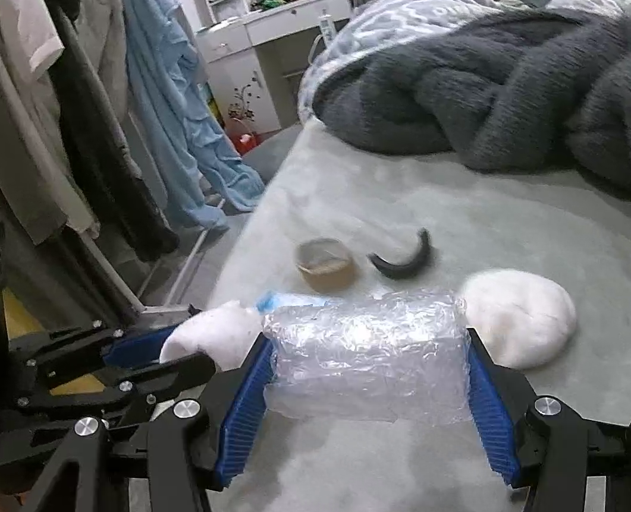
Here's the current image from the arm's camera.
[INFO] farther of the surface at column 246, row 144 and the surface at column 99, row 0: surface at column 246, row 144
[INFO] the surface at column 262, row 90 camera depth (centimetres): 161
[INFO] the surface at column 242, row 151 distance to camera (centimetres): 166
